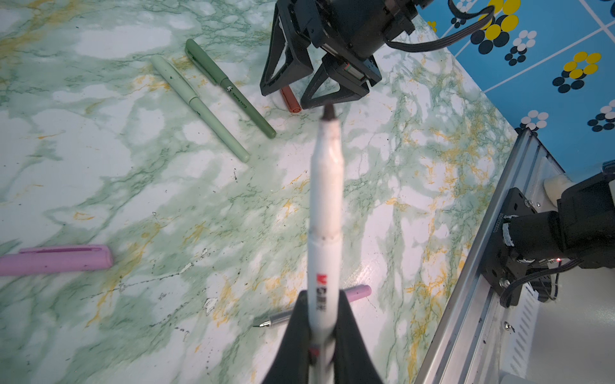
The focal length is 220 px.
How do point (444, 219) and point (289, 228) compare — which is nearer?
point (289, 228)

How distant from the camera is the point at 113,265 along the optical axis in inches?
6.59

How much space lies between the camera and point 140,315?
0.16m

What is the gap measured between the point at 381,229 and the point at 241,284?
168 millimetres

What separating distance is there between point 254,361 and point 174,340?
6.5 centimetres

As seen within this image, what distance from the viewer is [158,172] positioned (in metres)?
0.20

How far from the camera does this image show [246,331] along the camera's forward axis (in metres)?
0.18

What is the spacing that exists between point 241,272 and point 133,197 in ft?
0.36

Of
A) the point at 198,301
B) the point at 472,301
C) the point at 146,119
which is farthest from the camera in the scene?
the point at 472,301

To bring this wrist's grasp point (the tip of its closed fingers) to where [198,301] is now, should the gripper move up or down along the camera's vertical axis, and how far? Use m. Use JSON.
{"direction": "down", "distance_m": 0.046}

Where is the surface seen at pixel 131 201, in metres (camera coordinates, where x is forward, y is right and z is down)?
(0.184, -0.163, 0.019)

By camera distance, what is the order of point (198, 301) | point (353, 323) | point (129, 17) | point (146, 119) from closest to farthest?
1. point (353, 323)
2. point (198, 301)
3. point (146, 119)
4. point (129, 17)

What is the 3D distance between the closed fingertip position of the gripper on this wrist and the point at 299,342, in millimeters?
30

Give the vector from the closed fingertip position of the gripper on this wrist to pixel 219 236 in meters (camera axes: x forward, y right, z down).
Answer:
(0.107, -0.094, 0.001)

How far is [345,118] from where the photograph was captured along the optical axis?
307 mm

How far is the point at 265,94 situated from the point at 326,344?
0.721 ft

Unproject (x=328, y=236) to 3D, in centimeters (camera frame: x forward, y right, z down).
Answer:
(6.0, 0.2, 1.5)

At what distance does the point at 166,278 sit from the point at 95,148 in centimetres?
12.3

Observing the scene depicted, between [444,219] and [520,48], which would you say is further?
[520,48]

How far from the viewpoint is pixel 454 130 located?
1.313 ft

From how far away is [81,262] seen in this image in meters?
0.15

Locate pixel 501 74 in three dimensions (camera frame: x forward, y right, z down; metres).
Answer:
(0.504, 0.421, -0.226)

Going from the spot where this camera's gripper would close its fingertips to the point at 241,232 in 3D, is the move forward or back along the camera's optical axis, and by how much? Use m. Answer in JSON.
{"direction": "forward", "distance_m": 0.115}

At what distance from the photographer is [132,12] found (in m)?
0.24

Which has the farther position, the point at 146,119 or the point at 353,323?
the point at 146,119

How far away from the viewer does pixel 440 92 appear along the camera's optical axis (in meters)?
0.42

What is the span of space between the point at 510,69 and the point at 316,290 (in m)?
0.66
